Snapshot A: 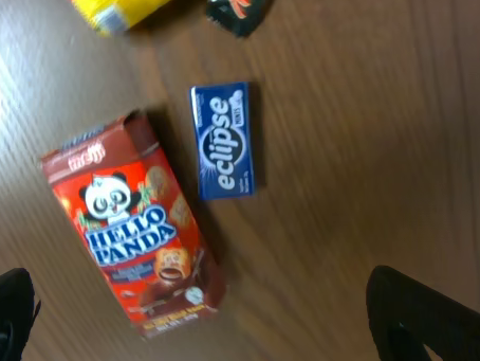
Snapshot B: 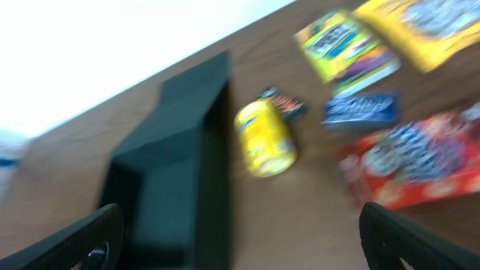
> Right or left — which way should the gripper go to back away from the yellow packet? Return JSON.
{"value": "left"}
